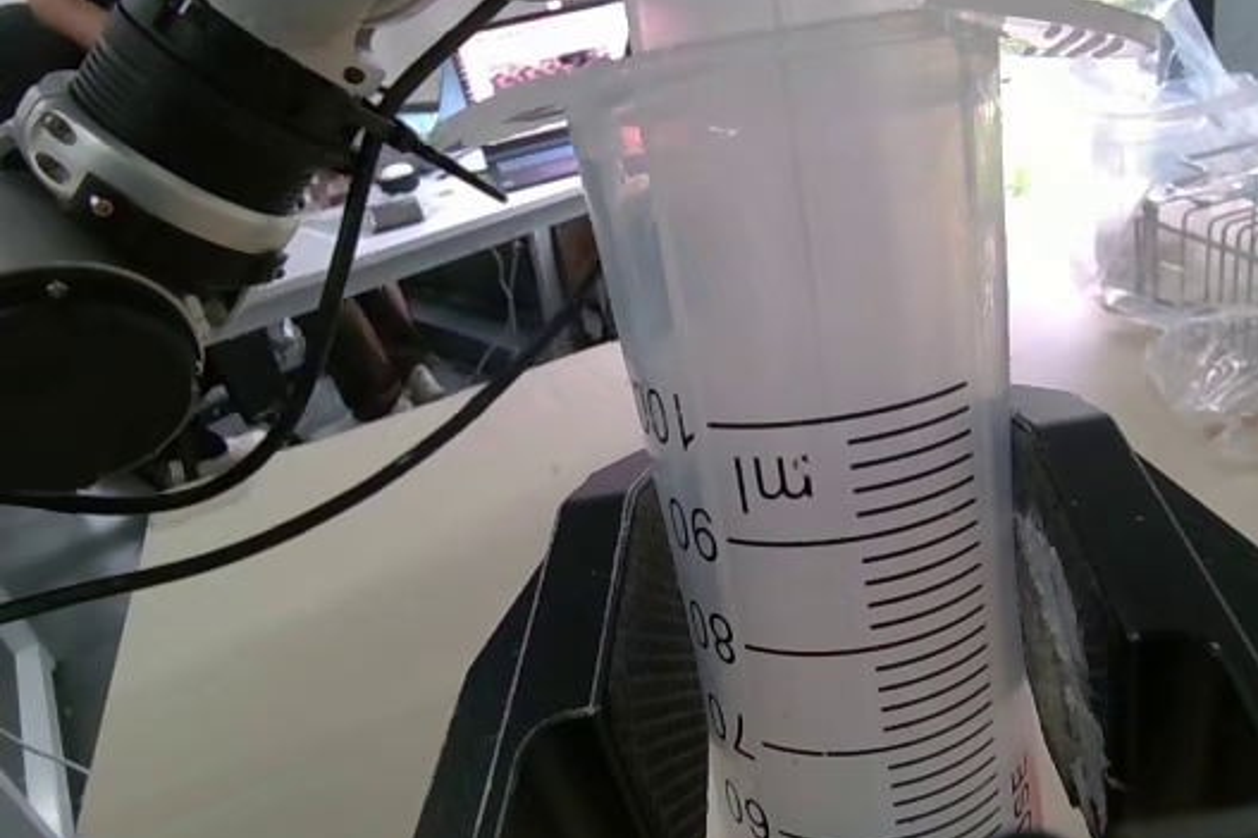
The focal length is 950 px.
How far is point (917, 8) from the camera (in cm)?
7.2
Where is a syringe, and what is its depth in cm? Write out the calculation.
Position in the image: (812, 533)
Edge pixels: (629, 363), (1006, 344)
Size in the image = √((1006 − 629)² + (363 − 344)²) = 377 px
Actual size ≈ 3.2 cm
Depth = focal length × actual size / size in the image = 950 × 3.2 / 377 = 8.1 cm
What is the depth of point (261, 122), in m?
0.227
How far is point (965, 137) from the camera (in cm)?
7.4
